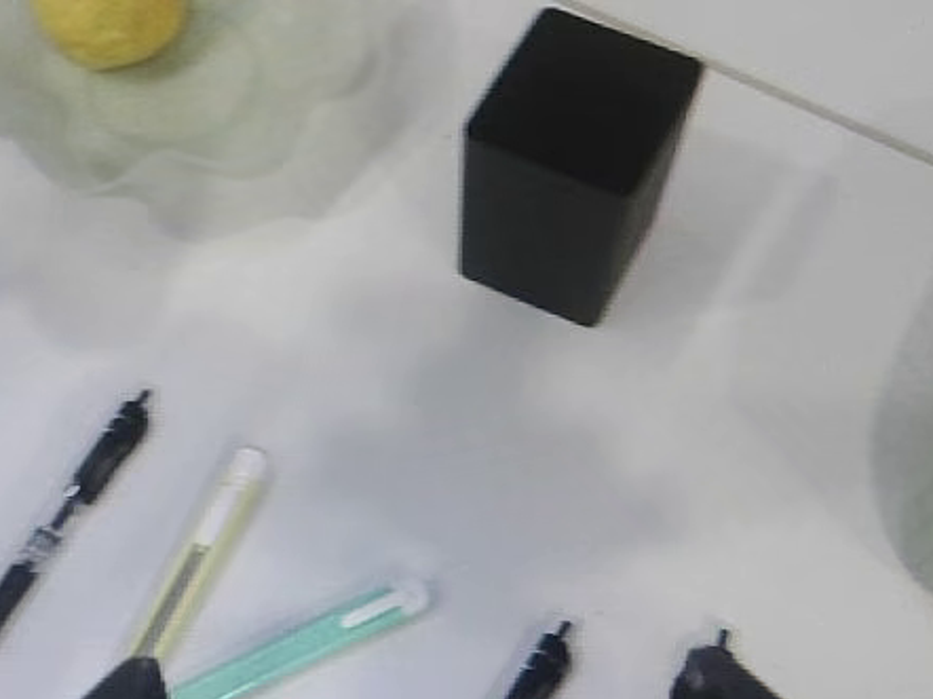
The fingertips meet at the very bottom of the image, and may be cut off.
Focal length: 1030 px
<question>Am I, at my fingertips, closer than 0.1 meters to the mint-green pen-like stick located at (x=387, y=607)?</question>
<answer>no</answer>
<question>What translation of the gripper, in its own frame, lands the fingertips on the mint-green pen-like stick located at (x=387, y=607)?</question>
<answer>0.006 meters to the left, then 0.157 meters down, then 0.266 meters forward</answer>
